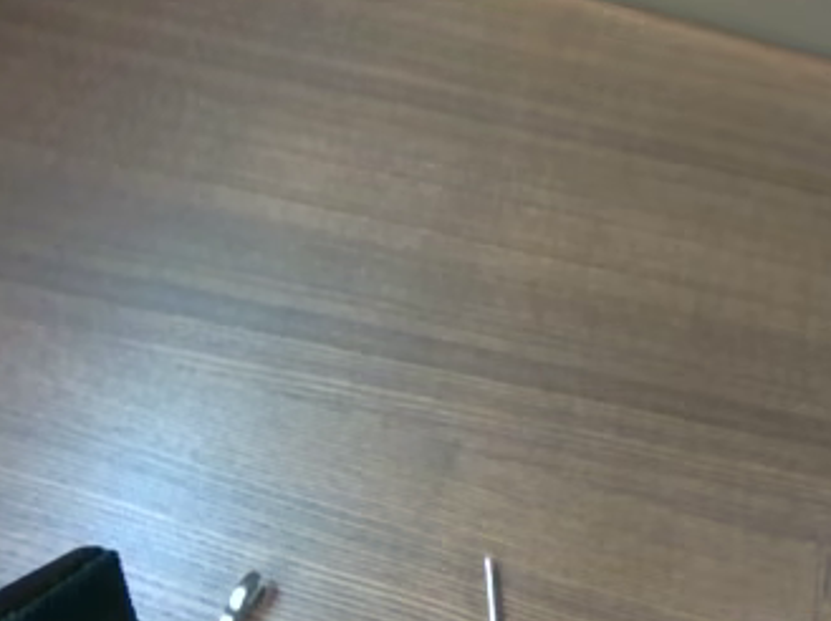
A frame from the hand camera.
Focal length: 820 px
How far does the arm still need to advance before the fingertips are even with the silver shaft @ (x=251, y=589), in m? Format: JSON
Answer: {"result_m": 0.167}
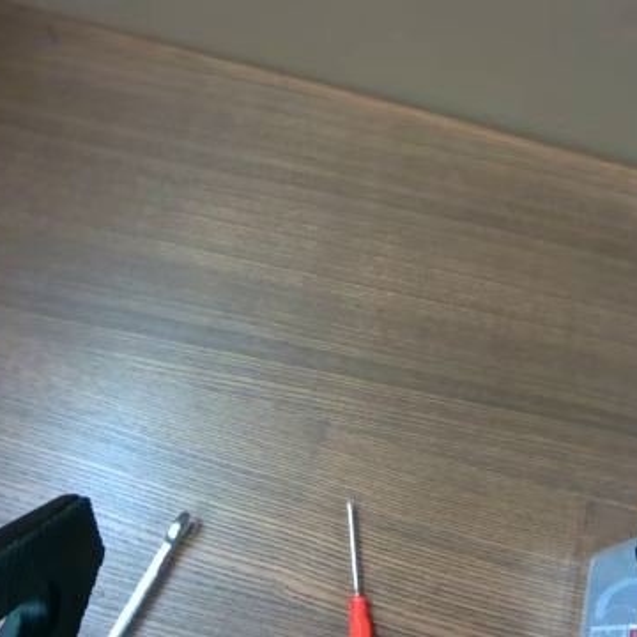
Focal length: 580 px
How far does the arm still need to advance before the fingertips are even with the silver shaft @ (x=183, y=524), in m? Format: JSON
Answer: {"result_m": 0.166}
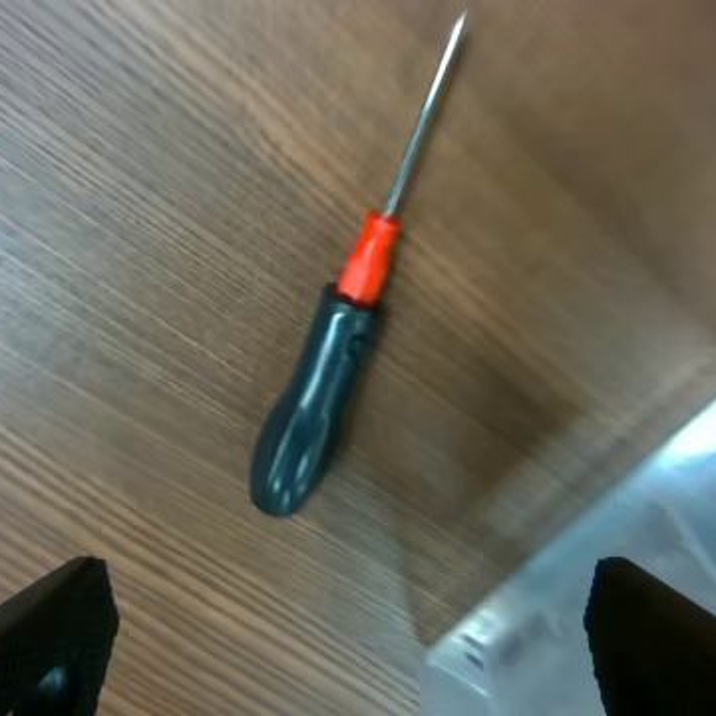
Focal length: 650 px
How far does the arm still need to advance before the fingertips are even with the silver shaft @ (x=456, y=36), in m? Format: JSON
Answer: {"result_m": 0.104}
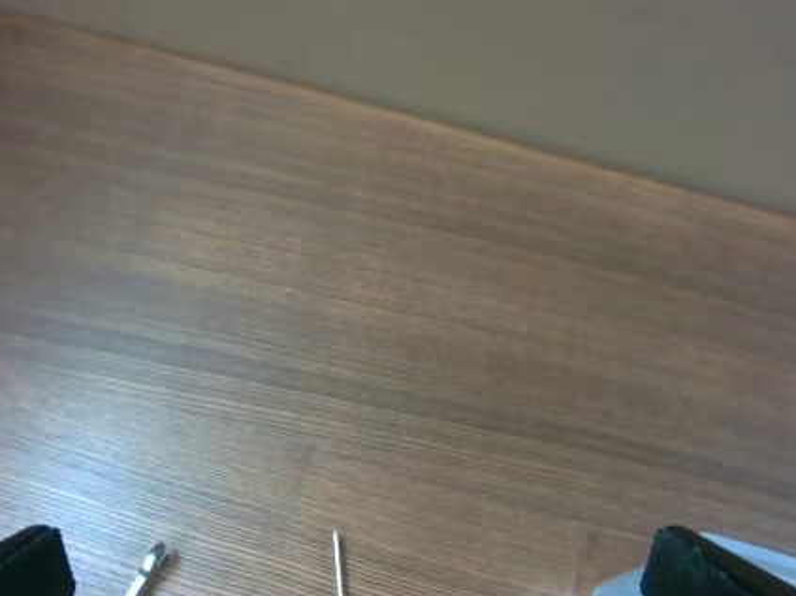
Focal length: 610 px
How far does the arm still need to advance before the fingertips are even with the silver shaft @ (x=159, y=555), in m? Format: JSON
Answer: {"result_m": 0.167}
